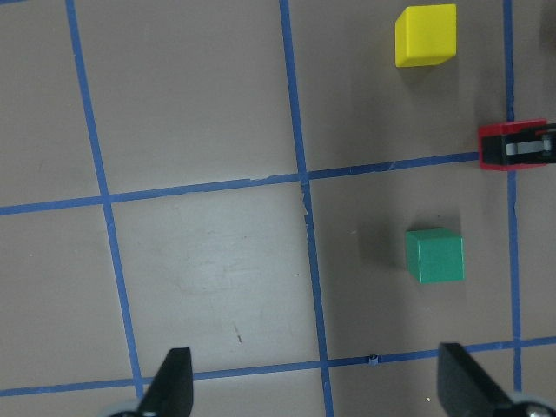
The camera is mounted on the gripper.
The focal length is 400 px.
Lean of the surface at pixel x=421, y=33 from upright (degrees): 89
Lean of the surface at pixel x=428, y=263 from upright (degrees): 87
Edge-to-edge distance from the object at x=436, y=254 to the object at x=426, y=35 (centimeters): 18.1
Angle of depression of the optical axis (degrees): 81
